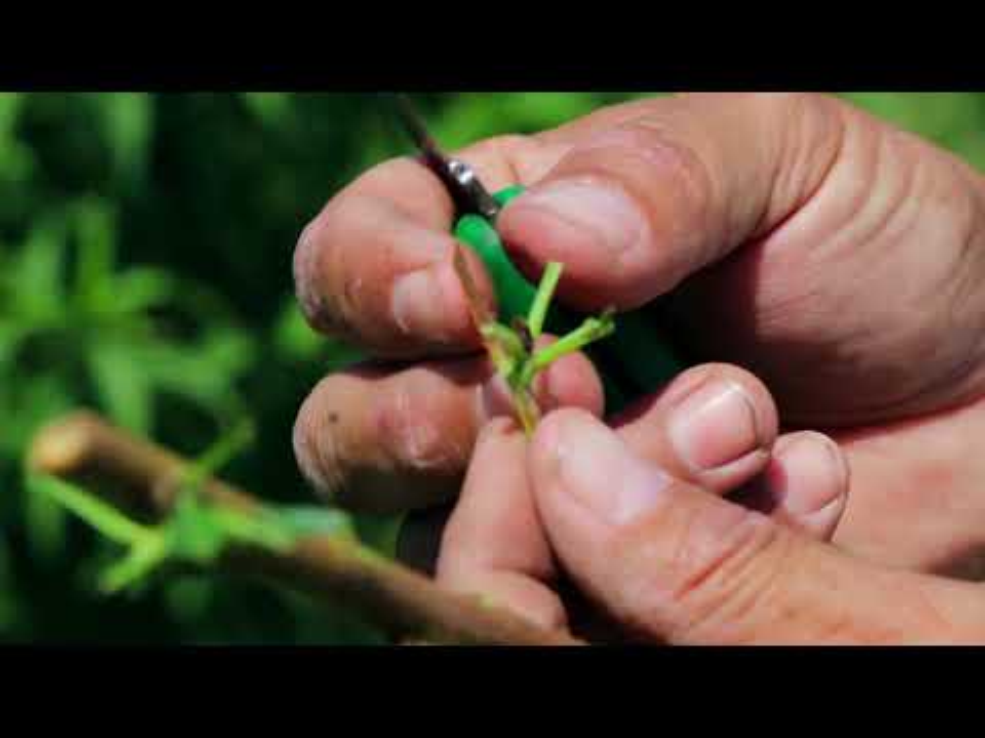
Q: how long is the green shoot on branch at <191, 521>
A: Lengthwise, the green shoot on branch at <191, 521> comes in at around 4 centimeters.
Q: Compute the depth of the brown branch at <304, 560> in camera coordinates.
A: The brown branch at <304, 560> has a depth from the camera of 32 centimeters.
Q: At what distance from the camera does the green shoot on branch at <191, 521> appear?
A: The z-distance from the camera to the green shoot on branch at <191, 521> is 30 centimeters.
